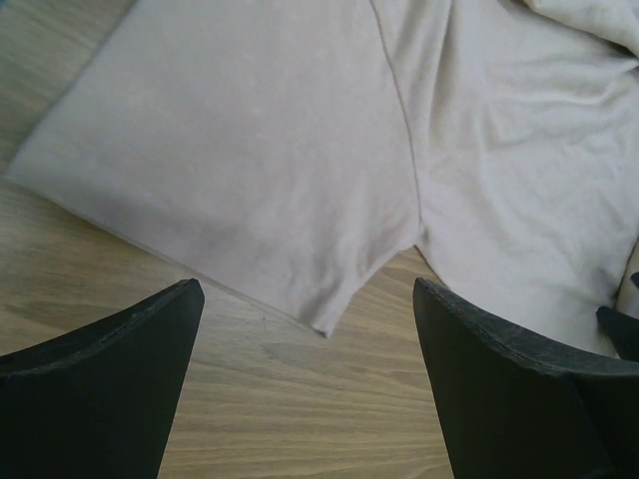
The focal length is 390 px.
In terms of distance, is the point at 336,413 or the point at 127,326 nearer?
the point at 127,326

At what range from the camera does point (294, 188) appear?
212 millimetres

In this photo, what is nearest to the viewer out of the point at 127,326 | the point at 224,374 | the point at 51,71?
the point at 127,326

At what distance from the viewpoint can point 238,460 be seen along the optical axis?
240mm

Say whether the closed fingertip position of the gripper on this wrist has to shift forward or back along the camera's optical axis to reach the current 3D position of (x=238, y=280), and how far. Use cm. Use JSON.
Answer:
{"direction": "forward", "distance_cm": 6.0}

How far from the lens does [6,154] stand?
5.81 inches

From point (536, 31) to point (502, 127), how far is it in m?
0.070

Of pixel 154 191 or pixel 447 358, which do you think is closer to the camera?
pixel 447 358

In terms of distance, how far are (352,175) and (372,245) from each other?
4.9cm

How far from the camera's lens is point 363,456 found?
0.986ft

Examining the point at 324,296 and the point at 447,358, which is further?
the point at 324,296

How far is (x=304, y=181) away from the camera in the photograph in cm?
21.4

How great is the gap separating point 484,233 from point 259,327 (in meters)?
0.191

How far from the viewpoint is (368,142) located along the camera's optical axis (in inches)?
9.01

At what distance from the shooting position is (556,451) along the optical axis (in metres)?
0.065

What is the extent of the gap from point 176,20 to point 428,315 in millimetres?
158

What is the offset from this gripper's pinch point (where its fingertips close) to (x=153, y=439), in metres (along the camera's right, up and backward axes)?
(-0.042, -0.039, 0.040)

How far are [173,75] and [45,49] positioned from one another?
46 mm

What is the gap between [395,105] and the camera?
9.12 inches

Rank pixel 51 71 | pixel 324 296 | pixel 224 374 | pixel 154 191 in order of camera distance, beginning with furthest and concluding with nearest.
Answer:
pixel 324 296
pixel 224 374
pixel 154 191
pixel 51 71

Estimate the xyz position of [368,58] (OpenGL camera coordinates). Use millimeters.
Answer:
(26, 103, -215)

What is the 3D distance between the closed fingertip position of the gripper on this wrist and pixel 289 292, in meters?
0.080

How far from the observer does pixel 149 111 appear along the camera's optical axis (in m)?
0.168

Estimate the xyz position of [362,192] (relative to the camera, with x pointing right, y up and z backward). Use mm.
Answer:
(24, 32, -236)

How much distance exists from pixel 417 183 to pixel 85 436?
0.224 m

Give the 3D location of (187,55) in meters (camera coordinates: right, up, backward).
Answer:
(-0.059, 0.083, -0.170)

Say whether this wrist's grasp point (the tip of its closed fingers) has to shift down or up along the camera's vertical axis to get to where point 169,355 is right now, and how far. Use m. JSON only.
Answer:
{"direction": "down", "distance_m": 0.018}
